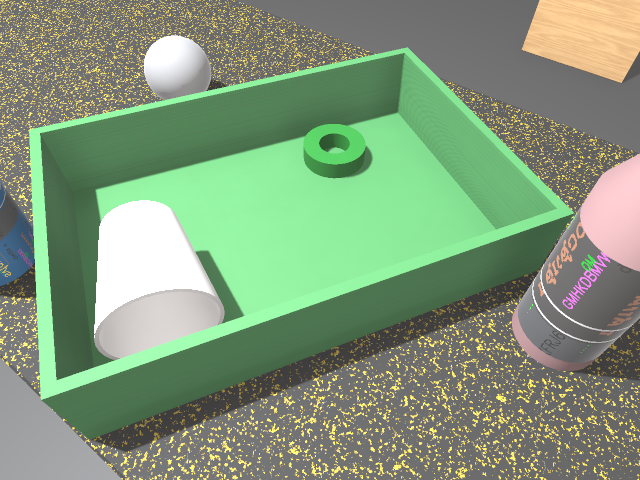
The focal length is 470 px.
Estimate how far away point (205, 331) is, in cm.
29.5
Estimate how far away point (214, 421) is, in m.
0.334
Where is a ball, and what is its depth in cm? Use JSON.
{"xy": [176, 67], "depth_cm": 51.1}
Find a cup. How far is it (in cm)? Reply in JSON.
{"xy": [147, 268], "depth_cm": 31.1}
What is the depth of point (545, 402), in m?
0.345
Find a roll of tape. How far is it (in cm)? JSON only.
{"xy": [336, 140], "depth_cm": 50.8}
